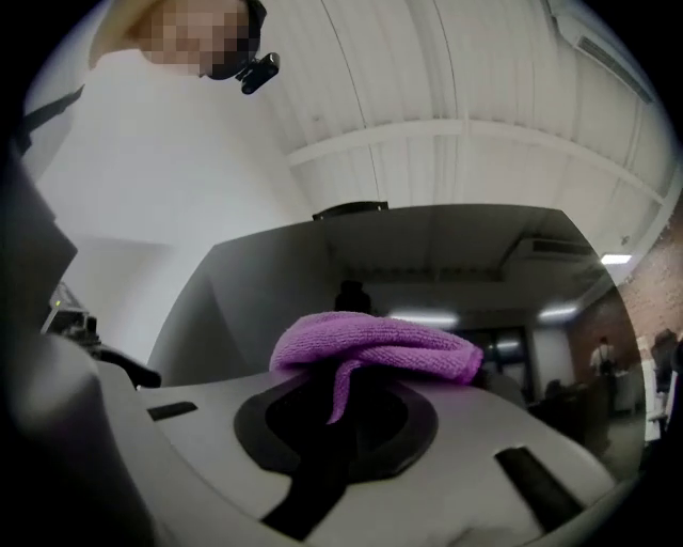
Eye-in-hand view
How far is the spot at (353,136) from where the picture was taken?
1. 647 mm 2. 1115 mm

2. 1115 mm

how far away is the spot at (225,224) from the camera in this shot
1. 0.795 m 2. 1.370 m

1. 0.795 m

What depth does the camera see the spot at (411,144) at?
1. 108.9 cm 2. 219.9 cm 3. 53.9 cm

1. 108.9 cm

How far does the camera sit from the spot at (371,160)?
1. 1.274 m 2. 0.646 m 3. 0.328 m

1. 1.274 m

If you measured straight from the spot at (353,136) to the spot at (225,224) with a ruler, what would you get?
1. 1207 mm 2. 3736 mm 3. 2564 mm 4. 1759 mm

1. 1207 mm

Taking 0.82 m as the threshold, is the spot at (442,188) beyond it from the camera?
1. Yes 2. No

1. Yes

